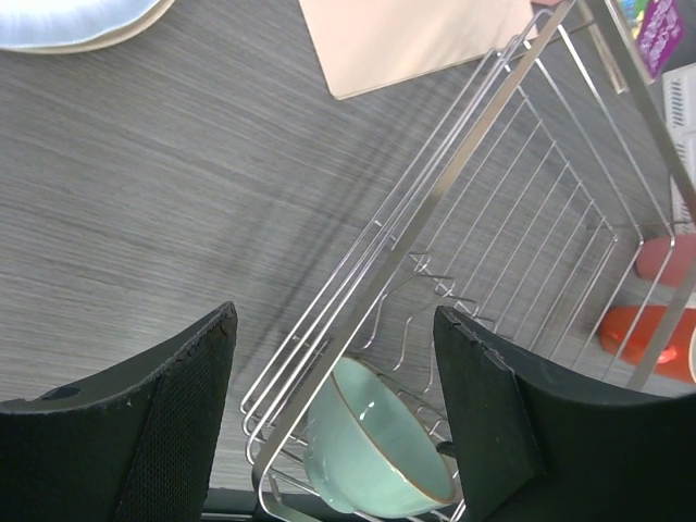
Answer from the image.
In this picture, how far from the camera is point 532,491?
Approximately 77 millimetres.
What's the camera's distance to point 461,417?
Approximately 118 millimetres.
For point 449,216 and point 38,390, whose distance to the camera is larger?
Point 449,216, I'd say.
